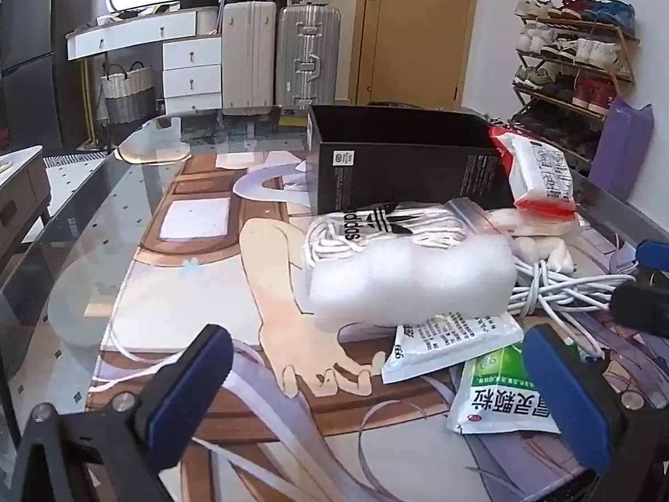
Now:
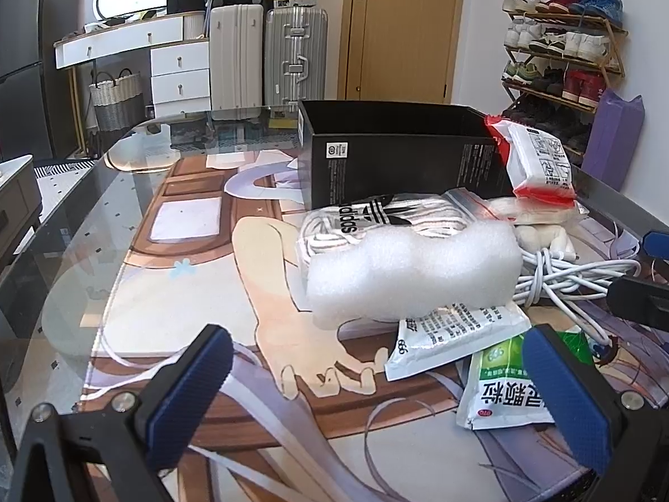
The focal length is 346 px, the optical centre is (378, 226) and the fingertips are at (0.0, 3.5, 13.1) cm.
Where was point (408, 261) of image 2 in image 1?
[407, 271]
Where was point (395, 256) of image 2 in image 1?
[395, 266]
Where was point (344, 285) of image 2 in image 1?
[345, 291]
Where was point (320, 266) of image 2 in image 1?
[323, 272]
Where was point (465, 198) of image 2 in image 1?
[467, 208]
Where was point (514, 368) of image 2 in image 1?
[505, 377]
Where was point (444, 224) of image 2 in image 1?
[445, 234]
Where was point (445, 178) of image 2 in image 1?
[449, 187]
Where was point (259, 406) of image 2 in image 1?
[260, 403]
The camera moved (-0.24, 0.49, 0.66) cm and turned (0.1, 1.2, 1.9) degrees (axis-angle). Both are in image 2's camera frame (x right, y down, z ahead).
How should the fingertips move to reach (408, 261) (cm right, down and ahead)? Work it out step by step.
Match in image 1: (407, 271)
Lens distortion: small
Without the rotation = (407, 271) rotated by (-0.1, -1.2, -1.9) degrees = (401, 271)
Disparity in y = 271 - 261 = 10 px
Pixels from centre = 271 - 226 = 45 px
Depth = (focal length × move down - pixels from centre × move ahead) / disparity = (346 × 0.49 - 45 × 0.66) / 10 = (169.54 - 29.7) / 10 = 139.84 / 10 = 14.0 cm
Right of the camera = (x - centre x) × depth / focal length = (408 - 378) × 14.0 / 346 = 1.2 cm
Down from the camera = (y - centre y) × depth / focal length = (261 - 226) × 14.0 / 346 = 1.4 cm
From the fingertips = (right, down, depth) - fingertips = (1.2, 1.4, 14.0) - (0.0, 3.5, 13.1) = (1.2, -2.1, 0.9) cm
Between the fingers? maybe
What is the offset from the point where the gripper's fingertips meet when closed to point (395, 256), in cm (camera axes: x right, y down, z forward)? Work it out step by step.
Match in image 1: (395, 266)
Lens distortion: small
Without the rotation = (395, 266) rotated by (-0.1, -1.2, -1.9) degrees = (389, 266)
Disparity in y = 266 - 256 = 10 px
Pixels from centre = 266 - 226 = 40 px
Depth = (focal length × move down - pixels from centre × move ahead) / disparity = (346 × 0.49 - 40 × 0.66) / 10 = (169.54 - 26.4) / 10 = 143.14 / 10 = 14.3 cm
Right of the camera = (x - centre x) × depth / focal length = (395 - 378) × 14.3 / 346 = 0.7 cm
Down from the camera = (y - centre y) × depth / focal length = (256 - 226) × 14.3 / 346 = 1.2 cm
From the fingertips = (right, down, depth) - fingertips = (0.7, 1.2, 14.3) - (0.0, 3.5, 13.1) = (0.7, -2.3, 1.2) cm
Between the fingers? no
